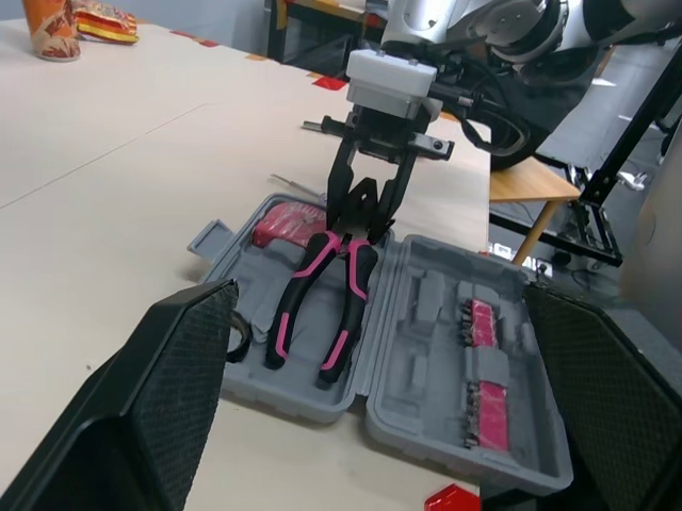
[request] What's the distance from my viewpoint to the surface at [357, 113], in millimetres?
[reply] 302
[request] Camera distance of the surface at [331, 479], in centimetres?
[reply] 20.7
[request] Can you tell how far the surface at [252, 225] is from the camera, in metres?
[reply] 0.334
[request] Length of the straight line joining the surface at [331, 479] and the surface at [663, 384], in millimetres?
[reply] 181
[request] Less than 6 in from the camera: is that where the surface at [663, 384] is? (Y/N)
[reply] Y.
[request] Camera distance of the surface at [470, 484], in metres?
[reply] 0.221
